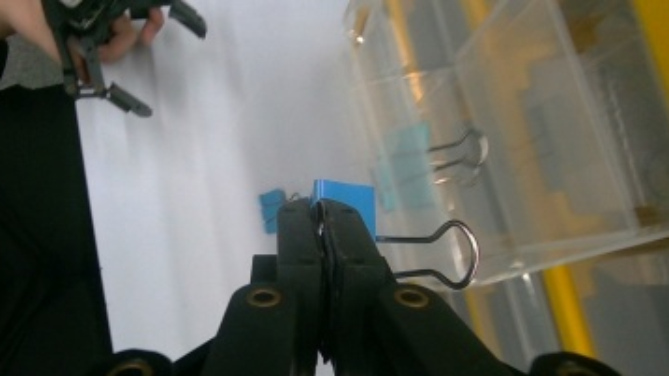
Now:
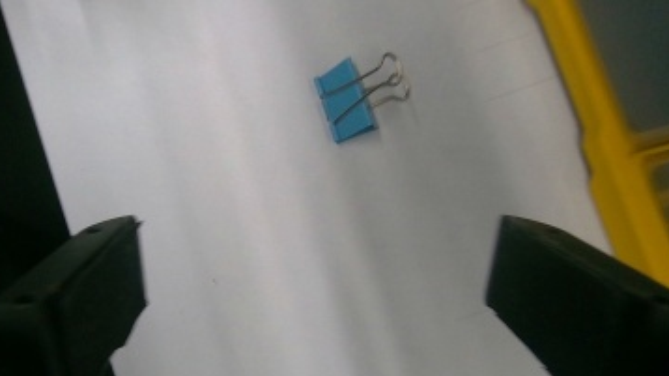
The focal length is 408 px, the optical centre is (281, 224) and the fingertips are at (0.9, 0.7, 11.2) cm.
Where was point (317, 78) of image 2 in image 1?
[261, 195]
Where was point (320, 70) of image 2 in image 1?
[263, 190]
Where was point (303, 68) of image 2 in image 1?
[254, 187]
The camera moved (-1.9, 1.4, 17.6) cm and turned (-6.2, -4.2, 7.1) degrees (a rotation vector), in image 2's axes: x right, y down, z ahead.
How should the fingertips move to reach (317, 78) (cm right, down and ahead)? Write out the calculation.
In image 1: (261, 195)
Lens distortion: small
Without the rotation = (261, 195) rotated by (6.2, 4.2, -7.1) degrees = (285, 151)
Parallax in y = 151 - 78 = 73 px
Pixels from centre = 151 - 224 = -73 px
Depth = (focal length * move down - pixels from centre * move ahead) / parallax = (408 * 1.4 - (-73) * 17.6) / 73 = (571.2 - (-1284.8)) / 73 = 1856 / 73 = 25.4 cm
Right of the camera = (x - centre x) * depth / focal length = (317 - 281) * 25.4 / 408 = 2.2 cm
Down from the camera = (y - centre y) * depth / focal length = (78 - 224) * 25.4 / 408 = -9.1 cm
From the fingertips = (right, down, depth) - fingertips = (2.2, -9.1, 25.4) - (0.9, 0.7, 11.2) = (1.3, -9.8, 14.2) cm
If I closed now, would that point be between the fingertips? no
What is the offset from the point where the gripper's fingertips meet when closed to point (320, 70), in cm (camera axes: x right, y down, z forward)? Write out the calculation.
In image 1: (263, 190)
Lens distortion: small
Without the rotation = (263, 190) rotated by (6.2, 4.2, -7.1) degrees = (286, 146)
Parallax in y = 146 - 70 = 76 px
Pixels from centre = 146 - 224 = -78 px
Depth = (focal length * move down - pixels from centre * move ahead) / parallax = (408 * 1.4 - (-78) * 17.6) / 76 = (571.2 - (-1372.8)) / 76 = 1944 / 76 = 25.6 cm
Right of the camera = (x - centre x) * depth / focal length = (320 - 281) * 25.6 / 408 = 2.4 cm
Down from the camera = (y - centre y) * depth / focal length = (70 - 224) * 25.6 / 408 = -9.7 cm
From the fingertips = (right, down, depth) - fingertips = (2.4, -9.7, 25.6) - (0.9, 0.7, 11.2) = (1.5, -10.4, 14.4) cm
If I closed now, would that point be between the fingertips? no
